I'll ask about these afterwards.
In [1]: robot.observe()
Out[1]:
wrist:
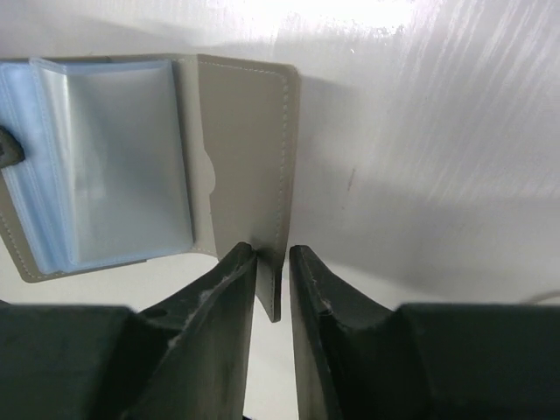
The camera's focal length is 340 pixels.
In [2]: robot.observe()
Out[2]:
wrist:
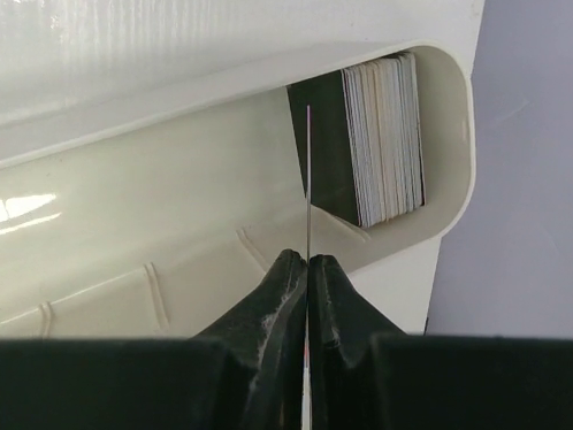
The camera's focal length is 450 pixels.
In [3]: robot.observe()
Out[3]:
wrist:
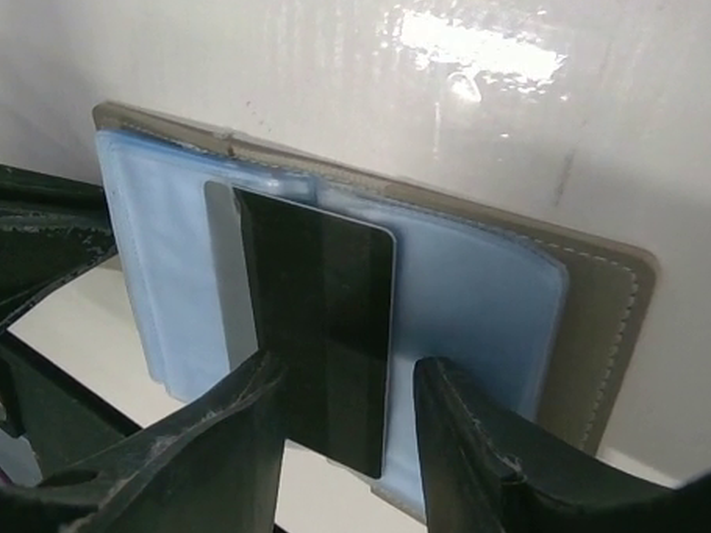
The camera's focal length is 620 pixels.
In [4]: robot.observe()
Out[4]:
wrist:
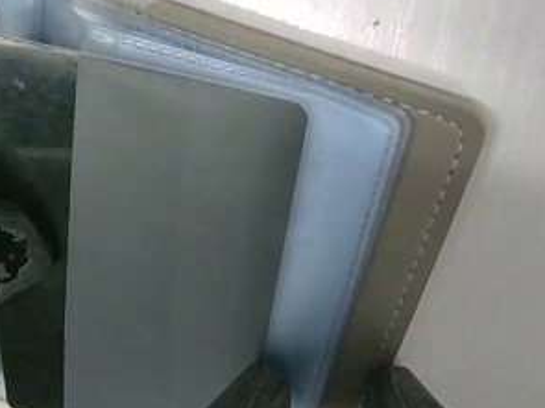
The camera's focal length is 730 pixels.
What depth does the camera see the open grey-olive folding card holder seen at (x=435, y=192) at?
12.5 cm
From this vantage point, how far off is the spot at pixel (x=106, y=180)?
13.2 cm
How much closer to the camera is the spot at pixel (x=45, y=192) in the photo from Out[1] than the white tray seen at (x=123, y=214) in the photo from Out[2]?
12.4 cm
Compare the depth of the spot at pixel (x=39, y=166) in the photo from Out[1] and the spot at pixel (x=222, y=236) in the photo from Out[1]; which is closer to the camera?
the spot at pixel (x=39, y=166) in the photo from Out[1]
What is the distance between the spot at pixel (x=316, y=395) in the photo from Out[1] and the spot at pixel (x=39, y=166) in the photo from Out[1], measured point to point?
13.2 cm
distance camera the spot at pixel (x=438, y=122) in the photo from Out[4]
12.1 cm
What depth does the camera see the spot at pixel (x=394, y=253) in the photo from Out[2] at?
22.3 cm
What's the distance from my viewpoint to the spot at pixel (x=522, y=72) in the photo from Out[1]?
13.1 cm
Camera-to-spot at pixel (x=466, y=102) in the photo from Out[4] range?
11.9 cm
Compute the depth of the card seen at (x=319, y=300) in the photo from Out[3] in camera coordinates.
15.6 cm
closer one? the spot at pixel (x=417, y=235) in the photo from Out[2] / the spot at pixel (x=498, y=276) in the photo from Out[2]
the spot at pixel (x=417, y=235) in the photo from Out[2]
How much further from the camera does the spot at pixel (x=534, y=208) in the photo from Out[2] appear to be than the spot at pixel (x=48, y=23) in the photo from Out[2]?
12.1 cm
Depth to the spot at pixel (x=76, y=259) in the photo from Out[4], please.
14.0 cm
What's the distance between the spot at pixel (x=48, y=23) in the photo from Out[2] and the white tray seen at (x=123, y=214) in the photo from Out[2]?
10.5 cm
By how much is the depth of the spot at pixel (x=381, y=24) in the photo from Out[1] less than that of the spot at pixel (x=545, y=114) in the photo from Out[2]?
18.7 cm
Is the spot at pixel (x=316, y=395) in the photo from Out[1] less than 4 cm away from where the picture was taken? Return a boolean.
false
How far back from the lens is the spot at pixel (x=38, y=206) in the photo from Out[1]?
14.3 cm
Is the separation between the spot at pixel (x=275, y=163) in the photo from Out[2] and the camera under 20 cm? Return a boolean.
false
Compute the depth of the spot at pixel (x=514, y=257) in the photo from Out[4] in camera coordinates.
12.8 cm
